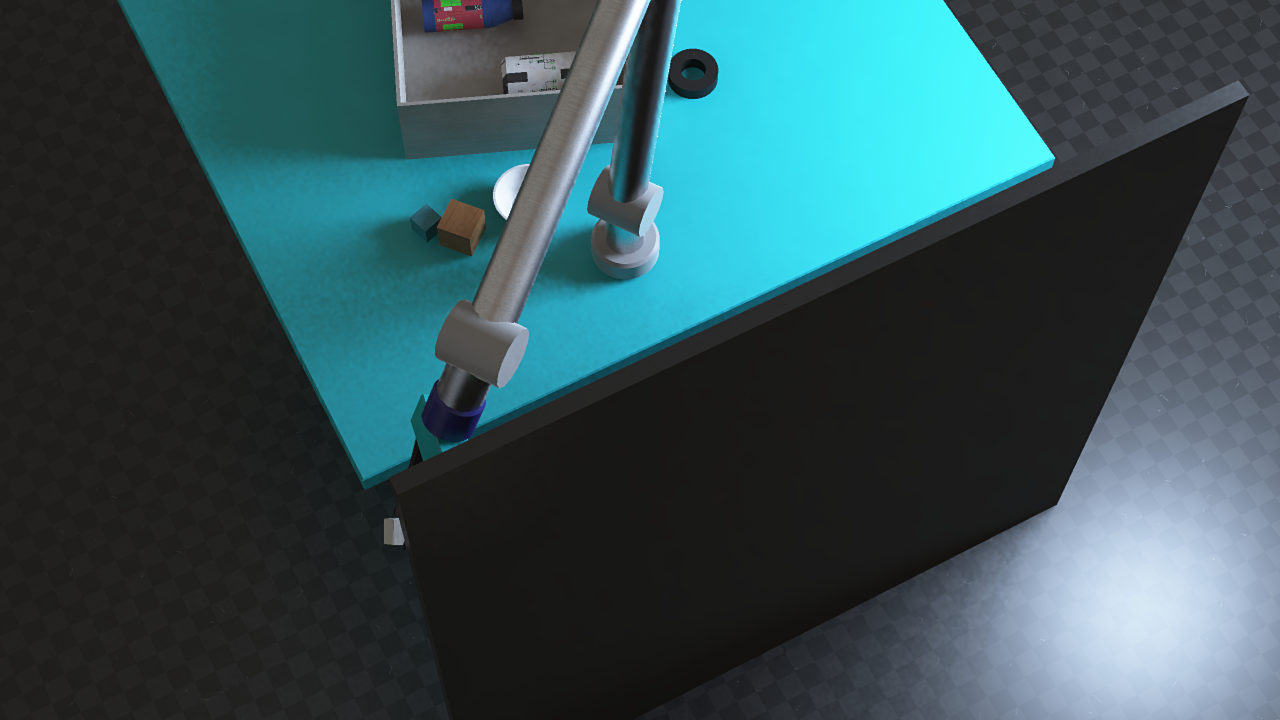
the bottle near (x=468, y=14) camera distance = 2.70 metres
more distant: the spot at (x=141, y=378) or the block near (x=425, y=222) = the spot at (x=141, y=378)
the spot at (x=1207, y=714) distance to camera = 3.04 metres
